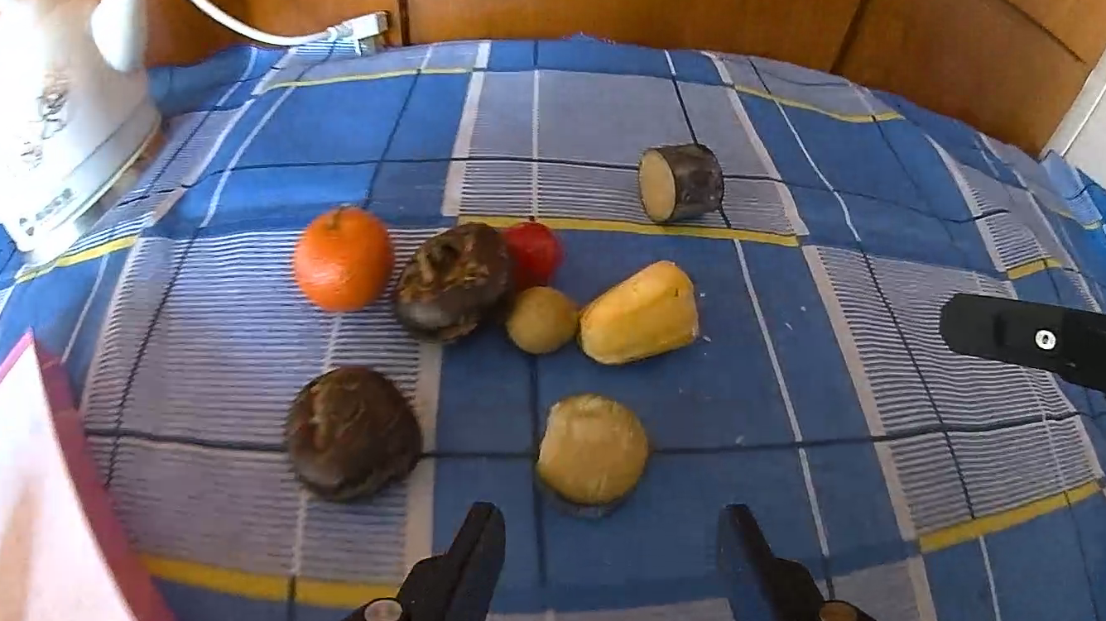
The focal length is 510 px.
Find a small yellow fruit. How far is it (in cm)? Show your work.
Position in the image: (545, 317)
Endpoints: (530, 352), (556, 289)
Span in the image = sqrt((556 - 530)**2 + (352 - 289)**2) = 68 px
Physical span ~ 2.3 cm
Depth = focal length * physical span / span in the image = 510 * 2.3 / 68 = 17.2 cm
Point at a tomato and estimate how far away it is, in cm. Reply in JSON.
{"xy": [536, 250], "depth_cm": 18.5}
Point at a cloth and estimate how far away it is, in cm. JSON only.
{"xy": [949, 492], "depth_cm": 17.6}
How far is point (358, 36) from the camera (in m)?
0.285
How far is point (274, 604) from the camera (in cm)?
12.0
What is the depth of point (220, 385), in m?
0.152
